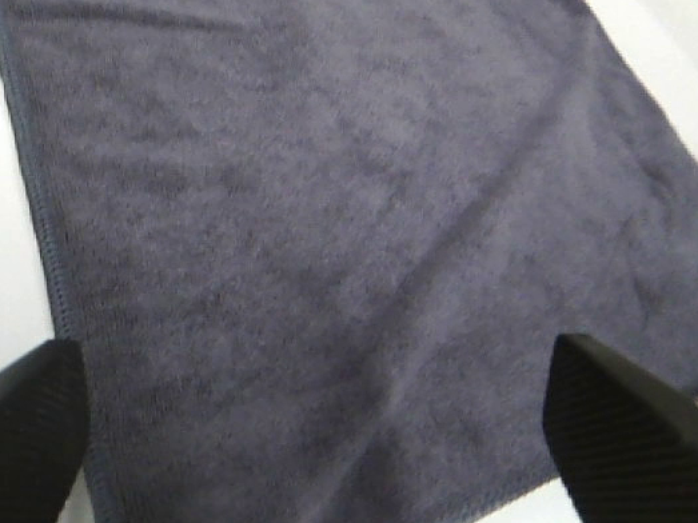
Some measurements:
Of the two, the surface at x=12, y=71 and the surface at x=593, y=274, which is closest to the camera?
=> the surface at x=12, y=71
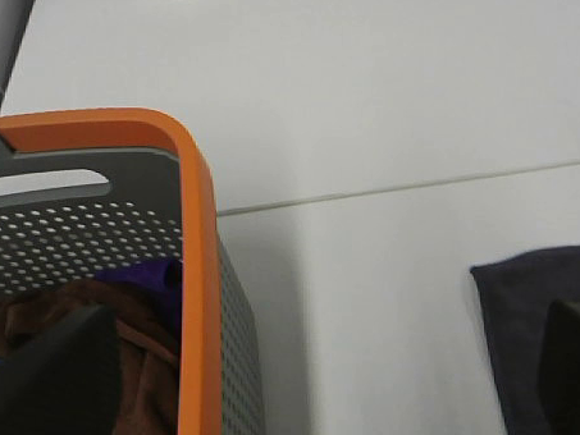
Of the two, the surface at x=188, y=352 and the surface at x=435, y=126, which is closest to the camera?
=> the surface at x=188, y=352
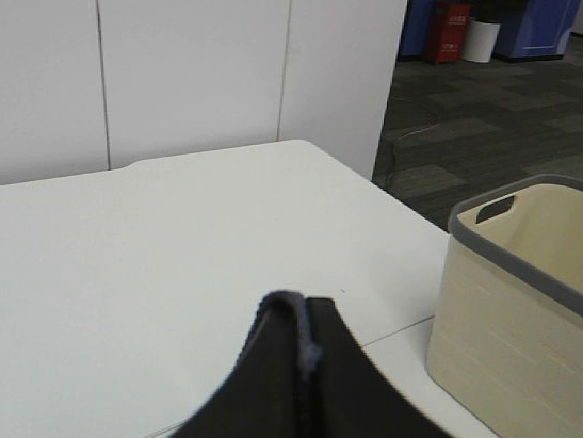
Of the two, the surface at x=273, y=30 and the surface at x=449, y=132, which is closest to the camera?
=> the surface at x=273, y=30
